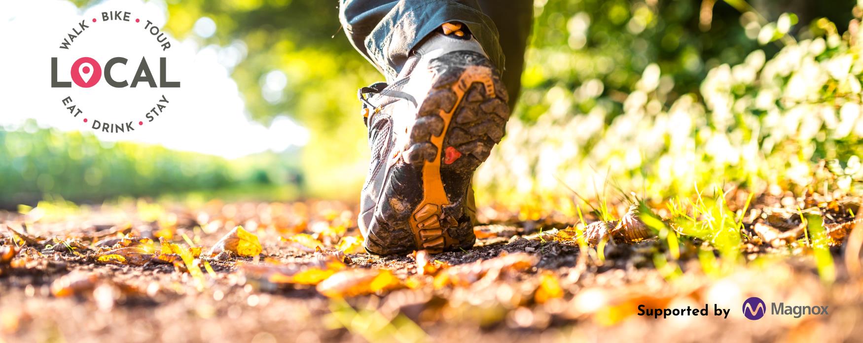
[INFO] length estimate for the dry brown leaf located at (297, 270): 9 cm
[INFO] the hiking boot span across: 13 cm
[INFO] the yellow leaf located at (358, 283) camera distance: 48 cm
